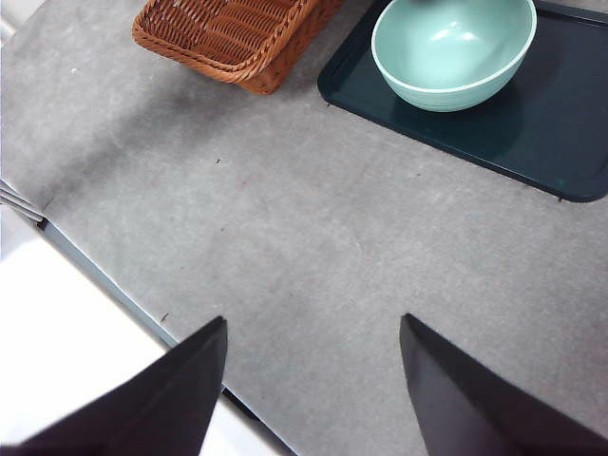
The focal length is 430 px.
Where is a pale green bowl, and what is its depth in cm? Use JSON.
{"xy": [446, 54], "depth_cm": 38.4}
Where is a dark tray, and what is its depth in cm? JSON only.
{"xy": [539, 132], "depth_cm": 33.2}
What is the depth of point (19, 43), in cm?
64.9
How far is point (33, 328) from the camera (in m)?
0.417
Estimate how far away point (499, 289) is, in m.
0.299
